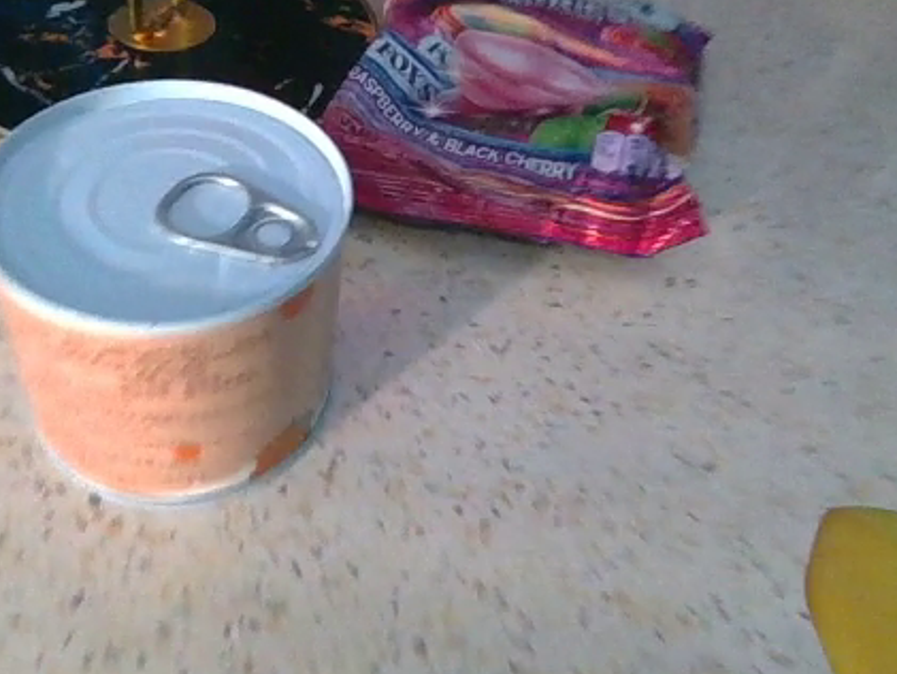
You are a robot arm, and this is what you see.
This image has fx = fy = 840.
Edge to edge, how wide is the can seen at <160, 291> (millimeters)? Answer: 69mm
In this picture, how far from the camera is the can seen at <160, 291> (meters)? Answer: 0.150m
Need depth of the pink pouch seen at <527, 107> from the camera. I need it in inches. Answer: 10.1in
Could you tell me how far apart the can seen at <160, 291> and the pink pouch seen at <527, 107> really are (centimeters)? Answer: 14.6cm
